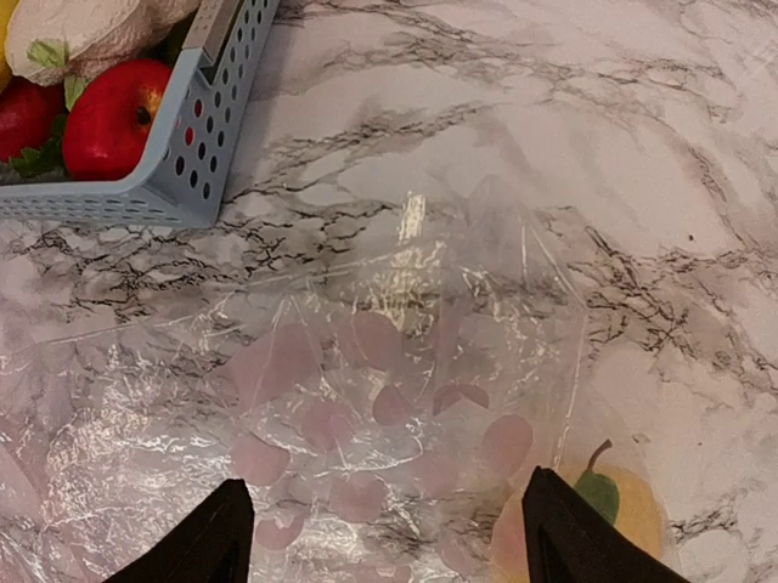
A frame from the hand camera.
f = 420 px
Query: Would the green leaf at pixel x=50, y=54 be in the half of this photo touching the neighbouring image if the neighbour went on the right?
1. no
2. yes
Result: 1
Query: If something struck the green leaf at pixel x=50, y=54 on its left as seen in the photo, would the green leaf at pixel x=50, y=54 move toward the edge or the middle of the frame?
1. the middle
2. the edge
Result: 1
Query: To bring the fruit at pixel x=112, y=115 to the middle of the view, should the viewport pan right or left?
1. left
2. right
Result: 1
